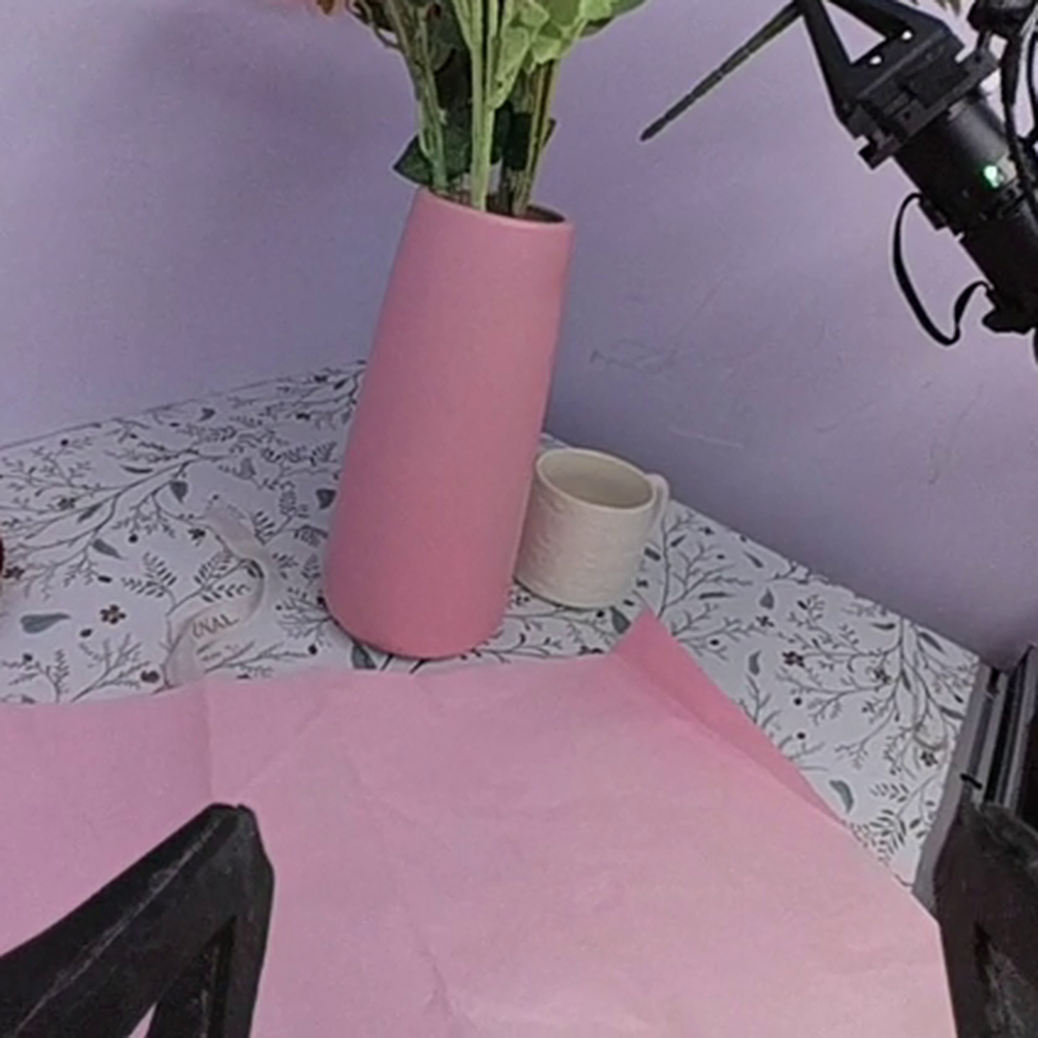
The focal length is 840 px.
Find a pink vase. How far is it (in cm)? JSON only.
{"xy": [454, 390], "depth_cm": 42.7}
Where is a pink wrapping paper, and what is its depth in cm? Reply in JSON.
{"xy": [547, 848], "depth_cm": 39.0}
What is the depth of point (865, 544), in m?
0.777
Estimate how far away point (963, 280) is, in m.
0.674
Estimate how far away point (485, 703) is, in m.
0.478
